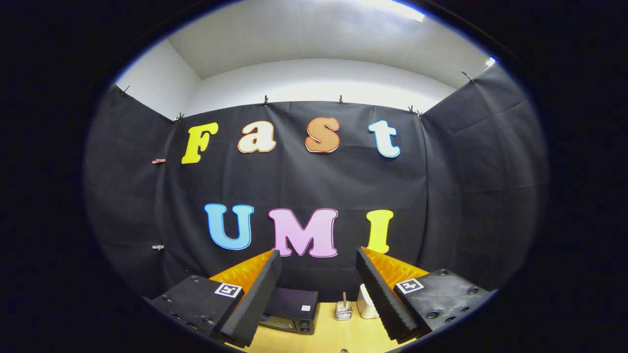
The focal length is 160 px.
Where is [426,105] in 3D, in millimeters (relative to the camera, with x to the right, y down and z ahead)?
(973, -766, 1009)

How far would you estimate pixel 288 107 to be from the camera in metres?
0.861

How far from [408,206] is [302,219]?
0.605 meters

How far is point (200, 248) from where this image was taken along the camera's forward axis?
2.340 ft

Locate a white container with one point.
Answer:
(365, 301)

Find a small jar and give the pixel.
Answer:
[344,310]

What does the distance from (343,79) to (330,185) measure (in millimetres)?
977

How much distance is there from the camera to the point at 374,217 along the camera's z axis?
0.775m

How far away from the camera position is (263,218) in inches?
30.15

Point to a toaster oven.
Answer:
(290, 316)

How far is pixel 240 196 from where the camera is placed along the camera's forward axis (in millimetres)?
780

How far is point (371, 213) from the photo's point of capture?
2.555 ft

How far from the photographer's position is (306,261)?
732 mm

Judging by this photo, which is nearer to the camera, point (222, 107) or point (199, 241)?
point (199, 241)

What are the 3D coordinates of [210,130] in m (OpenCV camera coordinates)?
(-0.703, -0.364, 0.804)

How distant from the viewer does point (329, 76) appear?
100.6 cm

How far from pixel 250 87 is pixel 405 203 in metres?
1.451

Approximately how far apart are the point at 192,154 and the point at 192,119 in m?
0.369

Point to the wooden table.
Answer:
(328, 338)
